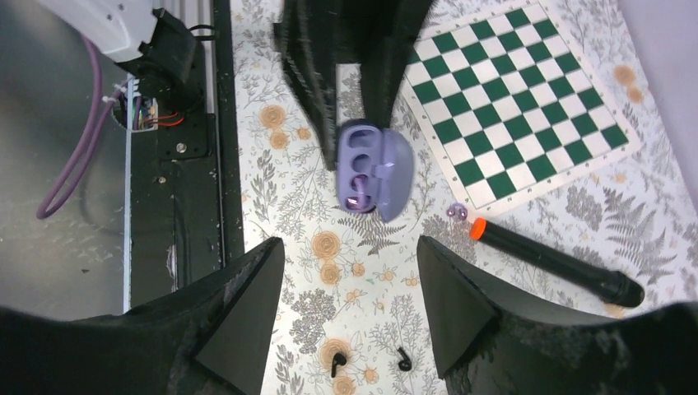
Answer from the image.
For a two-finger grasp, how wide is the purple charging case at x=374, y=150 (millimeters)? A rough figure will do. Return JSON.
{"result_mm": 47}

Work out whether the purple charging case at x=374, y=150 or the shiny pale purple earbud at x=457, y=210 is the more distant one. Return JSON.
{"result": "shiny pale purple earbud"}

